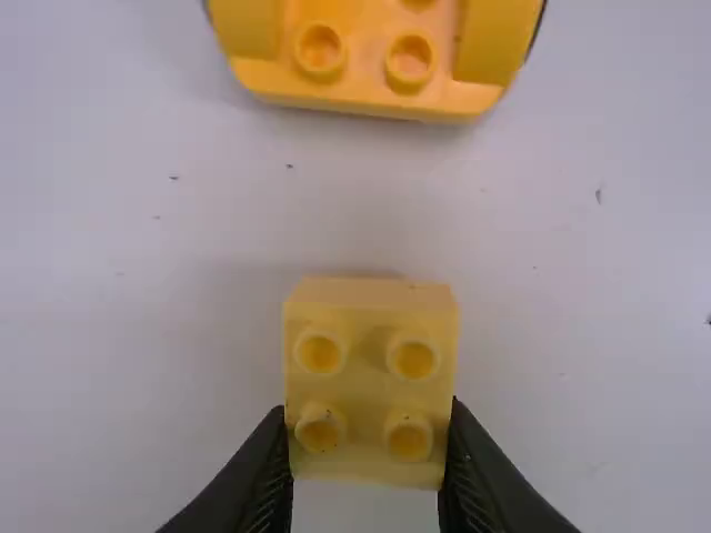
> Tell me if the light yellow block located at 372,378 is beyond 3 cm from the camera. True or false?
True
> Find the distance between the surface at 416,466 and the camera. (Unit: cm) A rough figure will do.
Its depth is about 8 cm.
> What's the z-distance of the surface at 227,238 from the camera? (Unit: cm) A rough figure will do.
Its depth is about 11 cm.
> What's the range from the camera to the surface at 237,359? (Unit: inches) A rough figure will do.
About 4 in.
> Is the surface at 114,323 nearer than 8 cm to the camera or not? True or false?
False
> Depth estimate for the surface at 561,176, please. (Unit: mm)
101 mm.
